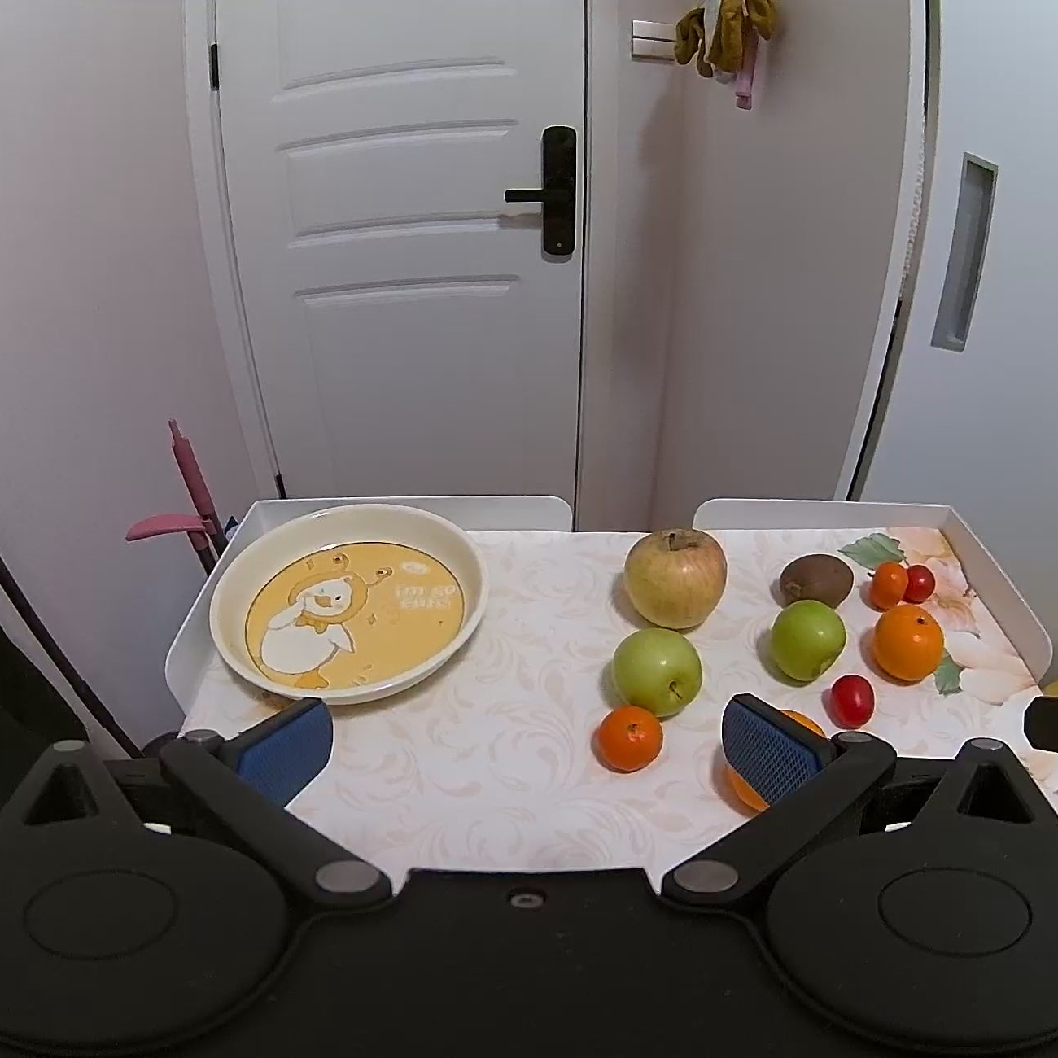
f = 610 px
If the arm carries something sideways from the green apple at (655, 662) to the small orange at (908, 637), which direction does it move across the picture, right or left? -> right
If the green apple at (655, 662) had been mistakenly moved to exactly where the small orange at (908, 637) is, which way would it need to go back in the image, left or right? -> left
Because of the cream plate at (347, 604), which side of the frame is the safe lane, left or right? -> right
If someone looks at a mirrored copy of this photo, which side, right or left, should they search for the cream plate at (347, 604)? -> right
